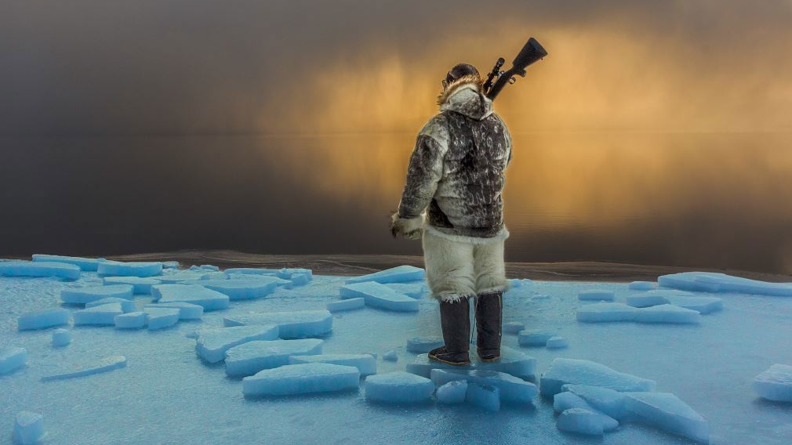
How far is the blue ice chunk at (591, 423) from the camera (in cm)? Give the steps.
Endpoints: (556, 419), (619, 424)
Real span ≈ 35.8 cm
Span in pixels = √((619 − 556)² + (424 − 419)²) = 63 px
Focal length ≈ 690 px
Distance = focal length × real span ÷ span in pixels = 690 × 35.8 ÷ 63 = 392.1 cm
